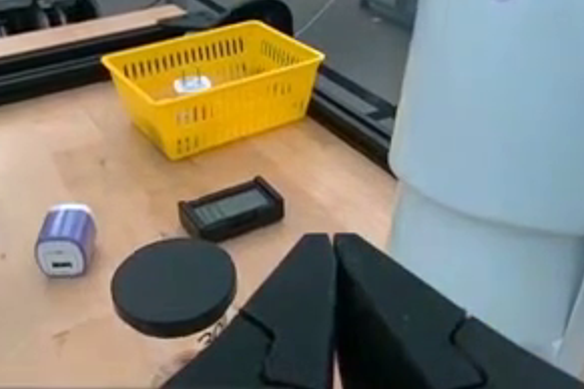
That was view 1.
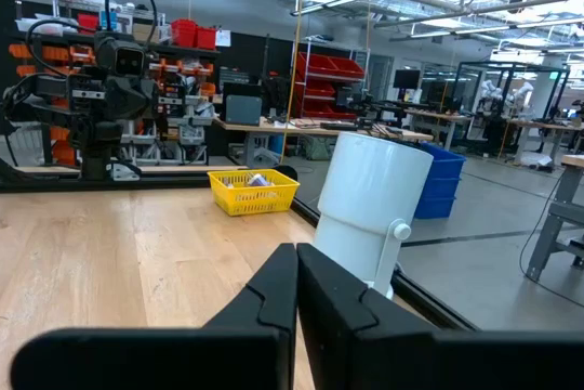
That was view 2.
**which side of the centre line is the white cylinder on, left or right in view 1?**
right

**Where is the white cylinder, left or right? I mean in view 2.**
right

